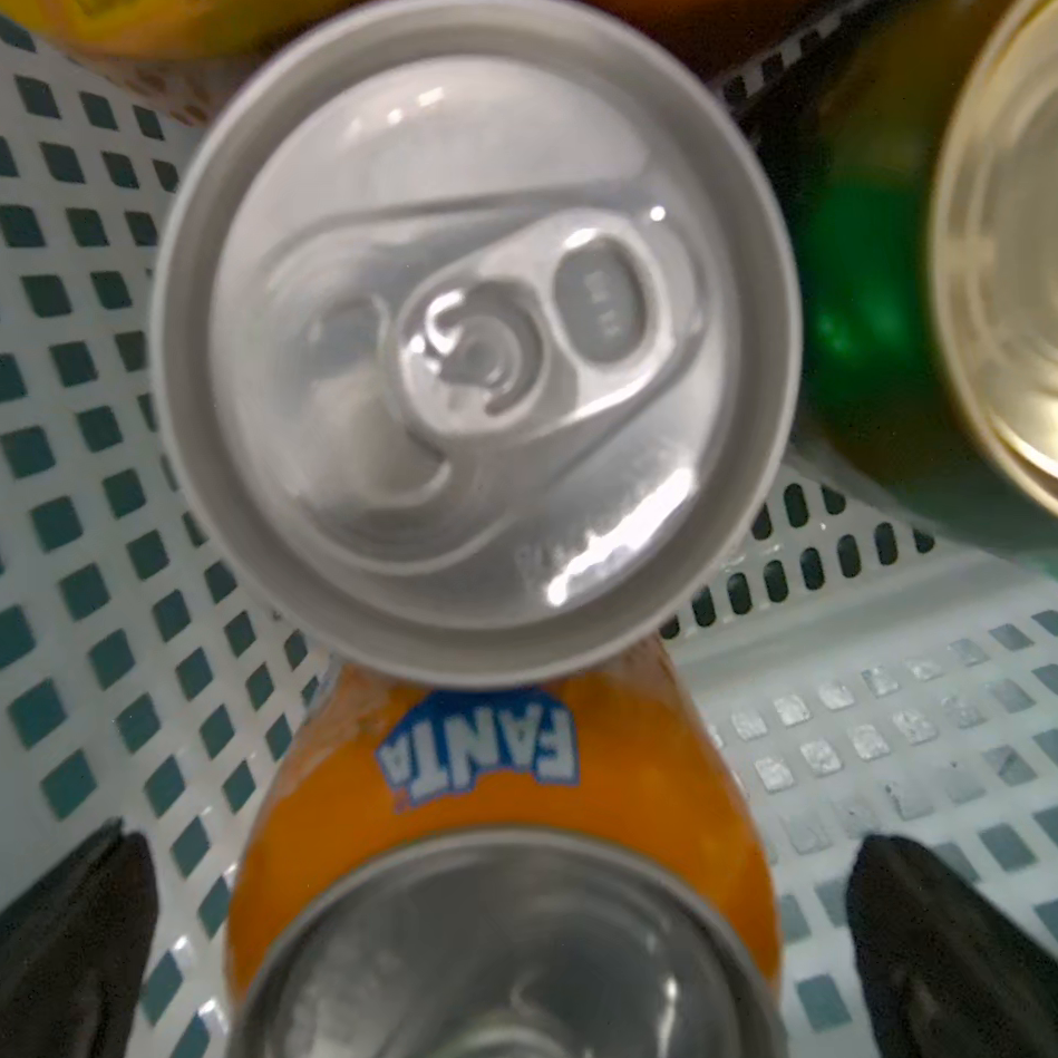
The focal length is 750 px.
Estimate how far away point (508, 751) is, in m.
0.073
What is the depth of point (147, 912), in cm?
9.7
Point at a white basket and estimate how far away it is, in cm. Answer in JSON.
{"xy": [904, 663], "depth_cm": 18.1}
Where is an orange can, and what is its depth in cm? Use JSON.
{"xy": [503, 933], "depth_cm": 6.9}
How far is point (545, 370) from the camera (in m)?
0.063
